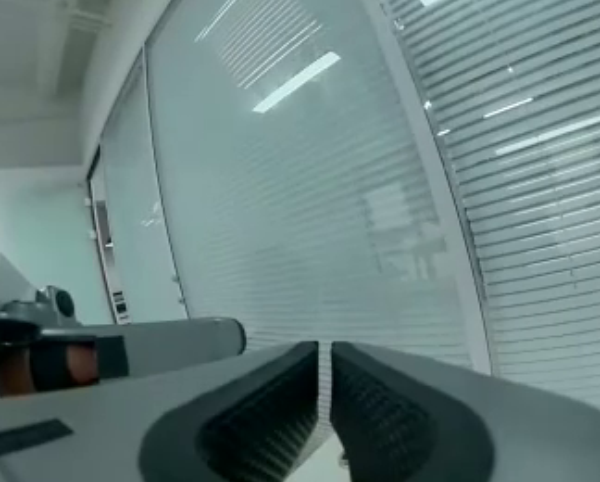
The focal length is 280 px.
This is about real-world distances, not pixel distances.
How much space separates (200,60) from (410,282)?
3.099 ft

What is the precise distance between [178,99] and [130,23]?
0.997m

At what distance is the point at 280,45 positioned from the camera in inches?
23.12

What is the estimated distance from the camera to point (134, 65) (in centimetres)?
125.1

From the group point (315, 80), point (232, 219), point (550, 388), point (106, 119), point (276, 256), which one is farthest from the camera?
point (106, 119)

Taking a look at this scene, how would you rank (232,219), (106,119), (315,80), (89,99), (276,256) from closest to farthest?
1. (315,80)
2. (276,256)
3. (232,219)
4. (106,119)
5. (89,99)

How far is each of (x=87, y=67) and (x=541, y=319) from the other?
359.5 centimetres

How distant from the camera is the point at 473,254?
16.02 inches

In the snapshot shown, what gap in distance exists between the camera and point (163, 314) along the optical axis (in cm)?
132.9

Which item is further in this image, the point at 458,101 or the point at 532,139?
the point at 458,101

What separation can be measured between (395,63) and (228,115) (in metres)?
0.514

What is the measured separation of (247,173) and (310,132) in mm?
237

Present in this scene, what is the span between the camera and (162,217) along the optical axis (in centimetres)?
114.9

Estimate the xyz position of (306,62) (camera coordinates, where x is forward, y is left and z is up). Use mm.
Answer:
(549, -9, 400)

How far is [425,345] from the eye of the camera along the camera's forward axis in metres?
0.505

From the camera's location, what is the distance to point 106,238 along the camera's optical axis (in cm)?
258.0

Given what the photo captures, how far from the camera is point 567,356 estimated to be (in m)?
0.336

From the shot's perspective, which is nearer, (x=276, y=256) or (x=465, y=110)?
(x=465, y=110)

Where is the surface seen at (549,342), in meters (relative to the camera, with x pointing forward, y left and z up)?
(0.356, -0.402, -0.184)

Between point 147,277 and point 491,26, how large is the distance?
1659mm

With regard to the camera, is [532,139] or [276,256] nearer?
[532,139]

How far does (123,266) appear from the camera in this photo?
1.734 m

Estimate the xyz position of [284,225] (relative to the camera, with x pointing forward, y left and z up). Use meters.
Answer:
(0.685, 0.039, 0.038)
